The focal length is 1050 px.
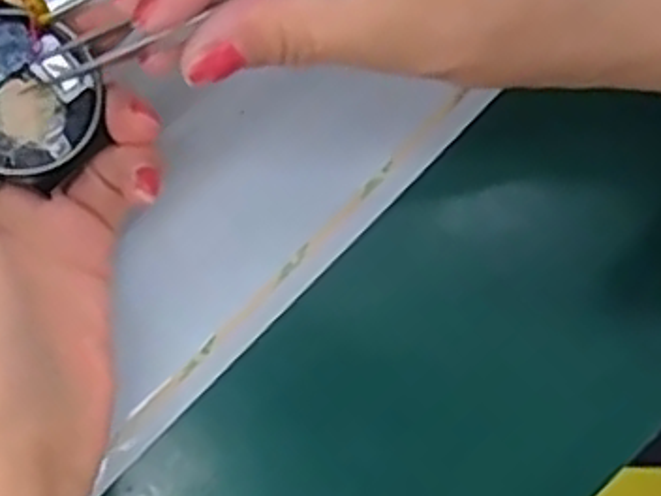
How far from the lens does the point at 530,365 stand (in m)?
0.345

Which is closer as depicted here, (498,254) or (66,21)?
(66,21)

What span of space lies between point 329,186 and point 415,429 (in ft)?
0.292

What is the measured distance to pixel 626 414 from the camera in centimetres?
33.6

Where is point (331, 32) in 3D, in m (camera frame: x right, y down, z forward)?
(0.000, -0.048, 0.233)

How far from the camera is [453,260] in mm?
347

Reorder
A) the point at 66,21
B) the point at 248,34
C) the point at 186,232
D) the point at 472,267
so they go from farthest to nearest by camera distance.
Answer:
the point at 472,267
the point at 186,232
the point at 66,21
the point at 248,34

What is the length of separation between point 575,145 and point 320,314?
97 mm

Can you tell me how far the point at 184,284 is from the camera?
12.27 inches

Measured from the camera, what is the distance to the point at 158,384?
0.304 meters

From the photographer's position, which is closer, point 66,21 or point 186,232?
point 66,21

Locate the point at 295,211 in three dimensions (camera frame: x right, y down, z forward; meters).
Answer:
(-0.011, -0.011, 0.319)

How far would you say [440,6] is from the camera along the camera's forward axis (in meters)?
0.232

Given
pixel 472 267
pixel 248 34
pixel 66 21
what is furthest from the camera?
pixel 472 267

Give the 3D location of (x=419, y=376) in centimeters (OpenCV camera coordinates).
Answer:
(2.8, 4.2, 35.3)

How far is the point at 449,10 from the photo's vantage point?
0.765 ft

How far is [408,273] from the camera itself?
0.350 meters

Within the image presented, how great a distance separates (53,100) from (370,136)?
95 millimetres

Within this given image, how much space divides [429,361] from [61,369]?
0.144m

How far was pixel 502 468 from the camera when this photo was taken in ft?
1.145

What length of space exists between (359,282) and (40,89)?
0.129 metres

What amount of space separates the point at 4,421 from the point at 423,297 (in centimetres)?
16.3

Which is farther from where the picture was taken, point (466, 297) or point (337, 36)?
point (466, 297)
